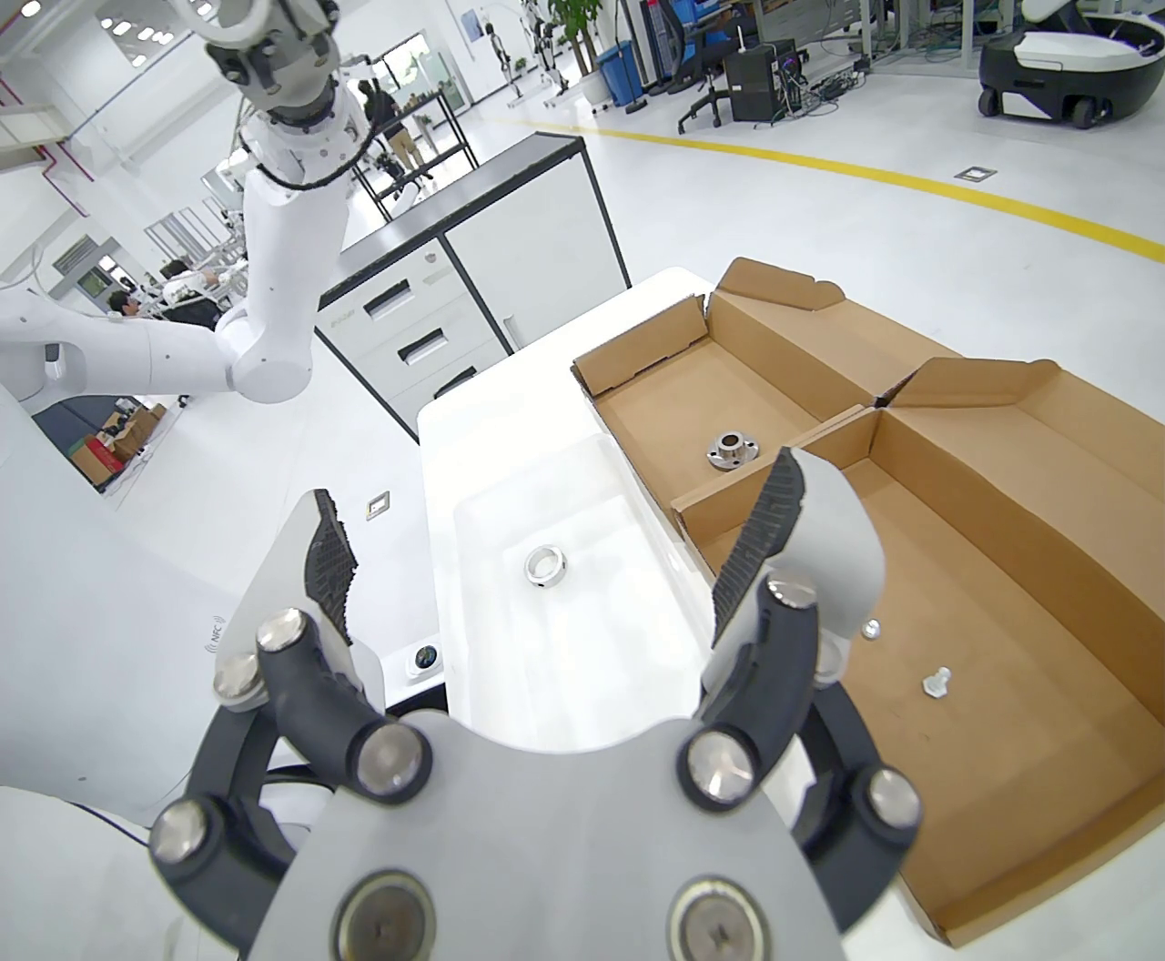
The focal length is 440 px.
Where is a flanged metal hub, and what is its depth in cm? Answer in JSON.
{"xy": [729, 449], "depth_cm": 48.9}
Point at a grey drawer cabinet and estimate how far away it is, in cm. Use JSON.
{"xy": [473, 300], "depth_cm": 106.6}
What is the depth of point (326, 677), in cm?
7.0
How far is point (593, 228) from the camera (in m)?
1.038
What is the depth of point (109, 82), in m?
4.069
